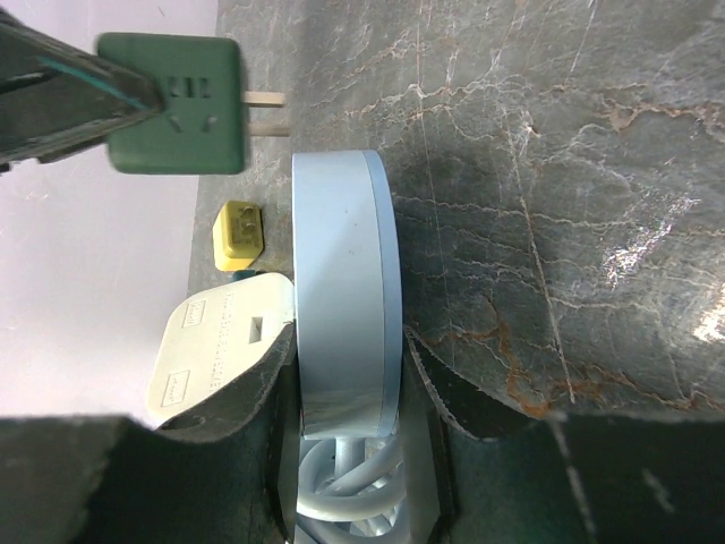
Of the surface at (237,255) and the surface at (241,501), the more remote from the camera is the surface at (237,255).
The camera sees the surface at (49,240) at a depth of 53 cm.
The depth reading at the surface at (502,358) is 14 cm.
